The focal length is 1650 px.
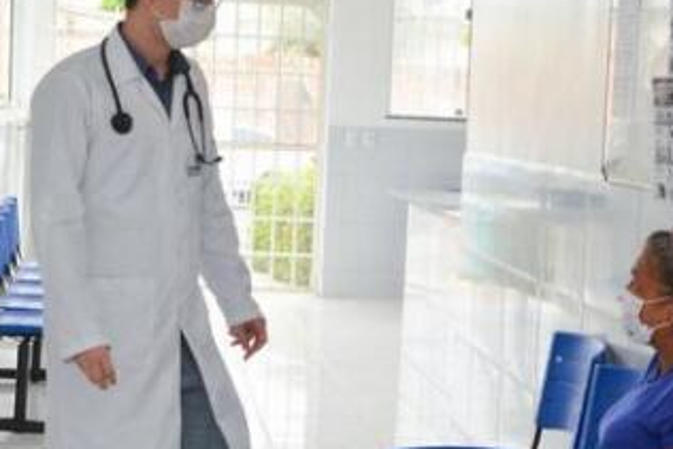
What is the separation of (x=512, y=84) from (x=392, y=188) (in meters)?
7.04

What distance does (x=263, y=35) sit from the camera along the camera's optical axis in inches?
483

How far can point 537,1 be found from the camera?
4.59 m

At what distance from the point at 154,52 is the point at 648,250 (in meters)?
1.14

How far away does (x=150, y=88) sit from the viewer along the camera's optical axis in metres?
3.30

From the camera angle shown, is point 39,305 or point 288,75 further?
point 288,75

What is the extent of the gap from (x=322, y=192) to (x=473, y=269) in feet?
22.2

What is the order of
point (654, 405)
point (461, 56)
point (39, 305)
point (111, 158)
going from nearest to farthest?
point (654, 405) → point (111, 158) → point (39, 305) → point (461, 56)

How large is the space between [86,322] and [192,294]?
1.05 ft

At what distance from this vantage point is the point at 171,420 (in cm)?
327

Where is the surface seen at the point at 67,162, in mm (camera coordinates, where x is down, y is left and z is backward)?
(-120, 522, -3181)

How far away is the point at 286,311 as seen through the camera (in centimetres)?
1102

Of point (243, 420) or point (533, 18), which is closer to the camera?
point (243, 420)

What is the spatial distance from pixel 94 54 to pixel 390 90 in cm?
869

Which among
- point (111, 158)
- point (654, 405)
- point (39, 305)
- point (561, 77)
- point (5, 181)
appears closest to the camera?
point (654, 405)

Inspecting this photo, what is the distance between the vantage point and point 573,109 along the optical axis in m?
4.13

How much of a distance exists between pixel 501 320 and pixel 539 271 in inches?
18.7

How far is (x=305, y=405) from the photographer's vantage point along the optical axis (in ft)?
24.6

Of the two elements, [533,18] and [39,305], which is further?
[39,305]

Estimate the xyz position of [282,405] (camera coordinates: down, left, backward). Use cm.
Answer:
(82, 25, -744)

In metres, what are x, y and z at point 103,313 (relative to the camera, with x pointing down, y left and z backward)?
(0.18, 0.46, -3.23)

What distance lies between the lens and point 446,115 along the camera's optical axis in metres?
12.0

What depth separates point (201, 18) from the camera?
330 centimetres
